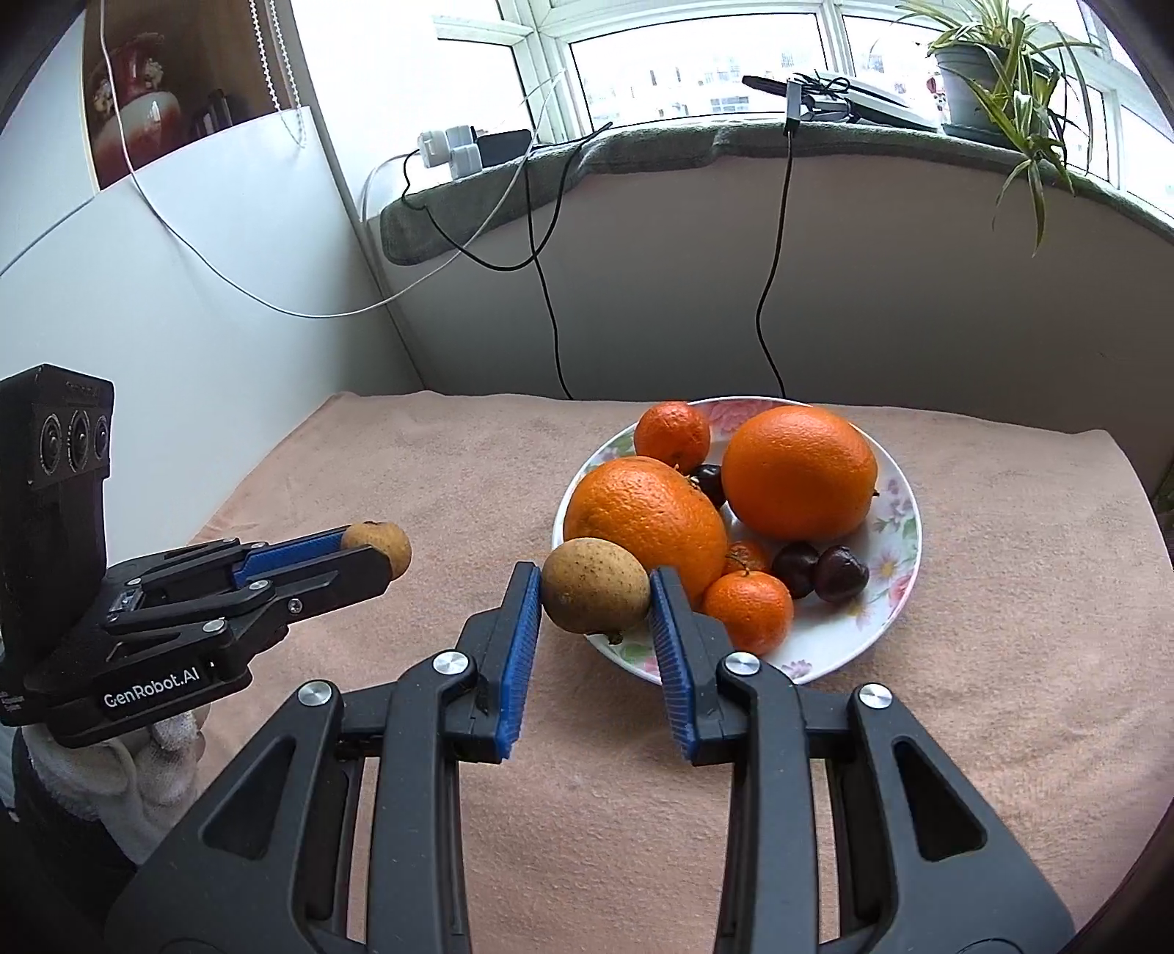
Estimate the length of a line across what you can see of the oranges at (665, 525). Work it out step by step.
Actual size ~ 6.7 cm
Edge pixels: (579, 485), (727, 555)
Size in pixels = sqrt((727 - 579)**2 + (555 - 485)**2) = 164 px
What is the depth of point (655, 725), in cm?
16.4
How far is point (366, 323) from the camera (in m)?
0.548
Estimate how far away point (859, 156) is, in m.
0.259
